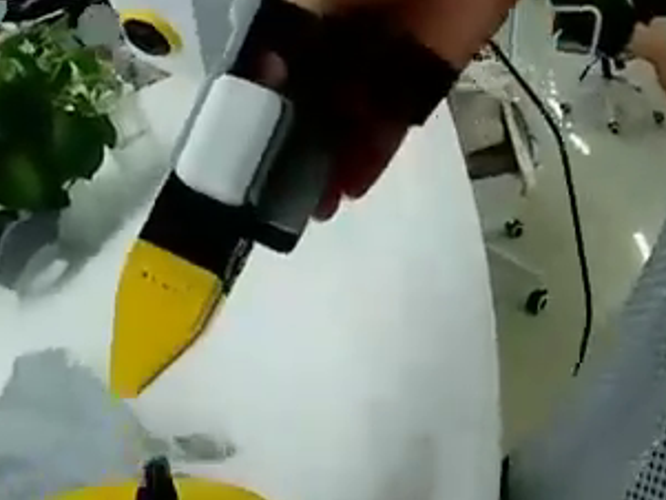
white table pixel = (368, 355)
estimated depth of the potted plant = 464 millimeters
